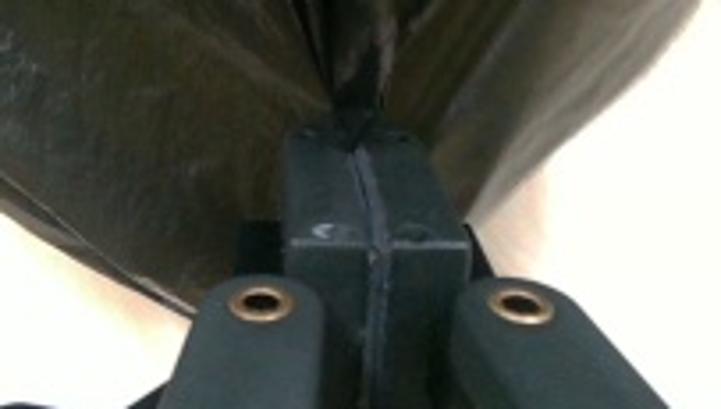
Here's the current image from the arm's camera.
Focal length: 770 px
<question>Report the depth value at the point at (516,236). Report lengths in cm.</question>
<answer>roughly 21.0 cm</answer>
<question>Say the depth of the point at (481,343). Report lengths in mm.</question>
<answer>roughly 71 mm</answer>
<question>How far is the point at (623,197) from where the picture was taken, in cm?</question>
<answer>roughly 21.7 cm</answer>
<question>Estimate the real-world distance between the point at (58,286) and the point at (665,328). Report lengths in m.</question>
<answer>roughly 0.152 m</answer>
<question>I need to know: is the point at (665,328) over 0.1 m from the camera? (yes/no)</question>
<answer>yes</answer>
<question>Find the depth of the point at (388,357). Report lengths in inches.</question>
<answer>roughly 3.3 in</answer>
